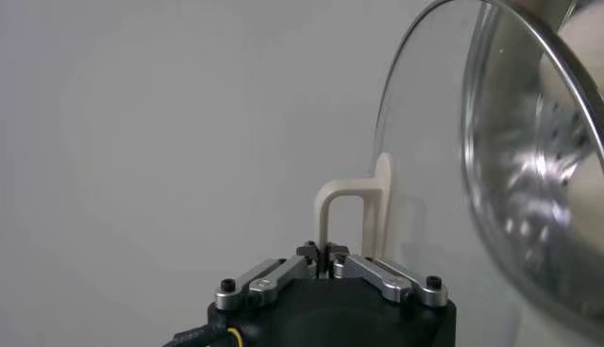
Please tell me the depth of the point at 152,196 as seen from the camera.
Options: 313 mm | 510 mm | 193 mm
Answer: 510 mm
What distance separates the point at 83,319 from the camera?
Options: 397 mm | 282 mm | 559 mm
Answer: 559 mm
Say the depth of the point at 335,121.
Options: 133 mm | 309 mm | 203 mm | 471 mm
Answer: 471 mm
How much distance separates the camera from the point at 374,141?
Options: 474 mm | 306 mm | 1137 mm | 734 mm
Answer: 474 mm
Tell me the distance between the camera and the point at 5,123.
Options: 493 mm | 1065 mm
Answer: 493 mm
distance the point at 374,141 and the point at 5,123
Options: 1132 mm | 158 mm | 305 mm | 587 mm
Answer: 587 mm
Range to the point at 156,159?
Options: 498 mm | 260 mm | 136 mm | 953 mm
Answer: 498 mm
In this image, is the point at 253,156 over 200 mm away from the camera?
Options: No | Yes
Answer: Yes
